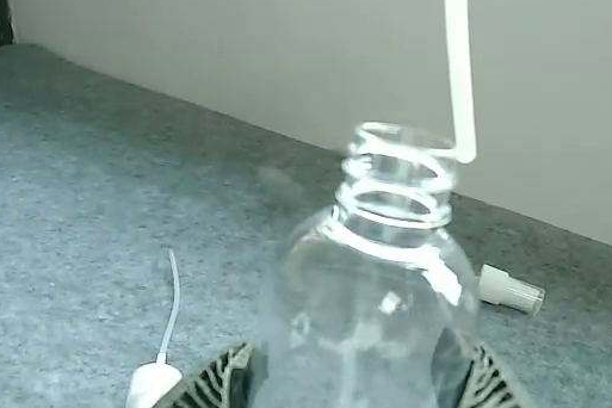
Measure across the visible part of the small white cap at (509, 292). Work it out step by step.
True size: about 1.8 cm
Endpoints: (504, 305), (515, 278)
Size in pixels = sqrt((515 - 504)^2 + (305 - 278)^2) = 29 px
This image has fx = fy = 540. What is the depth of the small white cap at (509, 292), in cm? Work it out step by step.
Distance from the camera = focal length * true size / size in pixels = 540 * 1.8 / 29 = 33.5 cm
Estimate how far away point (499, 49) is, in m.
0.413
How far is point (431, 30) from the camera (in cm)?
43.1
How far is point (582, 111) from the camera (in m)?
0.405
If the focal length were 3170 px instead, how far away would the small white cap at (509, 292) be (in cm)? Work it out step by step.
Distance from the camera = focal length * true size / size in pixels = 3170 * 1.8 / 29 = 196.8 cm
